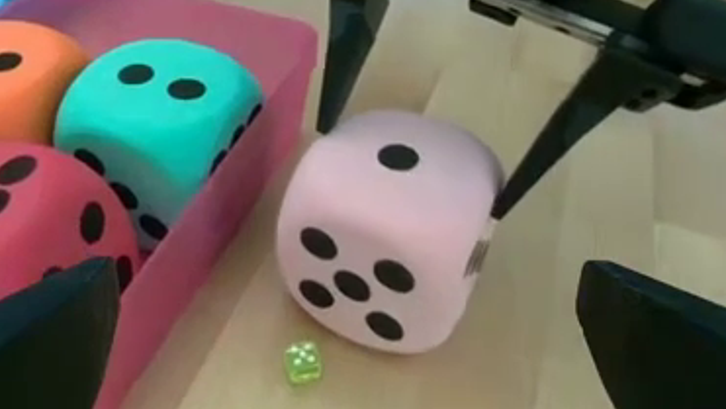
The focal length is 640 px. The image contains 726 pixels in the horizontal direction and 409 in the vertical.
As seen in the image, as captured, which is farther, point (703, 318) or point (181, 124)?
point (181, 124)

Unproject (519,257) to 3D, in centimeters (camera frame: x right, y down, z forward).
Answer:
(7.9, 2.7, 33.8)

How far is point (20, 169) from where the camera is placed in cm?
21.7

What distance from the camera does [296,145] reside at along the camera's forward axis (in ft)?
1.25

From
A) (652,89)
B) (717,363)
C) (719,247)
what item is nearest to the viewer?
(717,363)

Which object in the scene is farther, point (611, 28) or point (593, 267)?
point (611, 28)

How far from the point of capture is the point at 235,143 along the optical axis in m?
0.28

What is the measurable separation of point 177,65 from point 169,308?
113 mm

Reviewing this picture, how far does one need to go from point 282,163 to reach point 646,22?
0.20m

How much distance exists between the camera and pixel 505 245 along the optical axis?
1.122ft

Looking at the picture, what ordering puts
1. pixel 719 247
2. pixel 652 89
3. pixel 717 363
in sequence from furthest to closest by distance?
pixel 719 247
pixel 652 89
pixel 717 363

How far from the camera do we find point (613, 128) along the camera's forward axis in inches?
16.25

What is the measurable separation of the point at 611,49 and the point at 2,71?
255mm

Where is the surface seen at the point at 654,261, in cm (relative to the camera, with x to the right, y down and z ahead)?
(14.7, 2.8, 34.5)

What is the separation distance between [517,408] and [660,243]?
0.13 meters

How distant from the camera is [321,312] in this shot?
0.943 feet

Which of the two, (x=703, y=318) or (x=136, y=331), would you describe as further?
(x=136, y=331)

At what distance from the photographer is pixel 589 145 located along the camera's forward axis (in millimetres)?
400

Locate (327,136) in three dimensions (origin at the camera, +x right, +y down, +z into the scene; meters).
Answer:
(-0.016, -0.030, 0.274)

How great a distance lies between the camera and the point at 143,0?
14.22 inches

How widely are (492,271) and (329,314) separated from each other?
0.09 meters

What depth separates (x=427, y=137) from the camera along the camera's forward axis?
0.890 ft

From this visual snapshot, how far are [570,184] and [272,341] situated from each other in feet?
0.64
